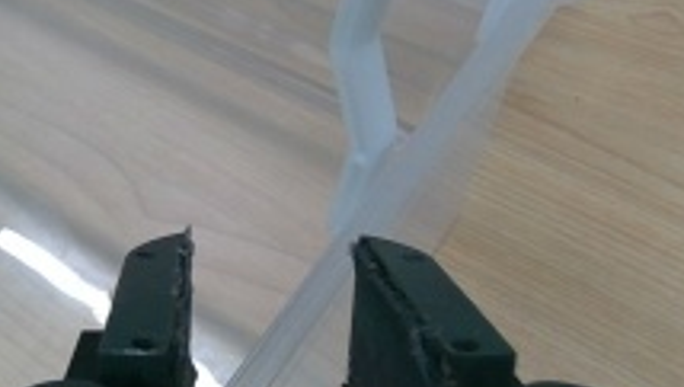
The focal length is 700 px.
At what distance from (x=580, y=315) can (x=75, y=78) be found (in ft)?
0.65

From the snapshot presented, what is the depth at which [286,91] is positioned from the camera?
0.858ft

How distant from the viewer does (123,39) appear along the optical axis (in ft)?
0.91

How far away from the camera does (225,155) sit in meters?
0.24

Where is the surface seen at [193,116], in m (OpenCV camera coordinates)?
(-0.055, -0.028, 0.254)

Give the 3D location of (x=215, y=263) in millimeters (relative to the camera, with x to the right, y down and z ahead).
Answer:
(-41, 23, 220)

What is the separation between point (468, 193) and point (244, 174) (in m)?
0.07

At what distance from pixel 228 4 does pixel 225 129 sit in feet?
0.22

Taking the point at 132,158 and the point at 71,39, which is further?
the point at 71,39

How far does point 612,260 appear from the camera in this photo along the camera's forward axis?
0.23 m

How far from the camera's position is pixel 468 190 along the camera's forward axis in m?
0.24

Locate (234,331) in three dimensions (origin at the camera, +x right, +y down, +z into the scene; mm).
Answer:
(-33, 42, 207)

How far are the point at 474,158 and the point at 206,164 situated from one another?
9.1 cm

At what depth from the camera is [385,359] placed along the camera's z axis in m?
0.09

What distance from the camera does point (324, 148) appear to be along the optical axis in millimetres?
247

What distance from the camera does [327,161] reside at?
0.24 meters

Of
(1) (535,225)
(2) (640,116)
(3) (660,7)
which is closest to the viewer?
(1) (535,225)

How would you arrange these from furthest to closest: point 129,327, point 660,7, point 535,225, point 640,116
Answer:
point 660,7
point 640,116
point 535,225
point 129,327

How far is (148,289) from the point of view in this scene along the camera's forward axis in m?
0.09

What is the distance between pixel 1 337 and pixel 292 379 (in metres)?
0.09

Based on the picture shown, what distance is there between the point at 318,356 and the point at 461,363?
5.27 inches

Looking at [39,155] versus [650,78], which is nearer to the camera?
[39,155]

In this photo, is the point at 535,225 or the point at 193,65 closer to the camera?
the point at 535,225
